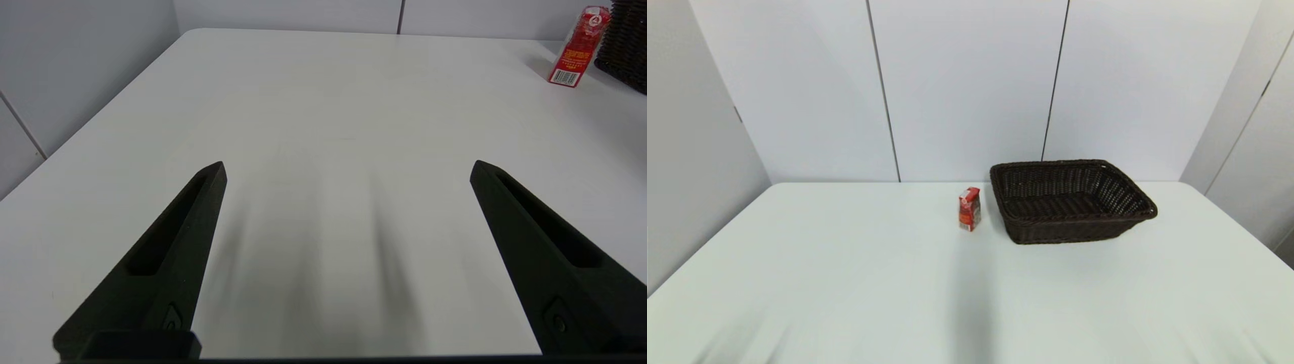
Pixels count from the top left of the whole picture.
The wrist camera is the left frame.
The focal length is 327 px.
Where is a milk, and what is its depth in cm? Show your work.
Pixel: (577, 47)
Endpoints: (568, 40), (594, 53)
Size in the image = sqrt((594 - 568)^2 + (53 - 40)^2) = 29 px
True size ≈ 3.4 cm
Distance from the camera = focal length * true size / size in the image = 327 * 3.4 / 29 = 38.3 cm
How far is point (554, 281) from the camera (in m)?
0.08
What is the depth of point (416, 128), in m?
0.35
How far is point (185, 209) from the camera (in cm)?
9.7
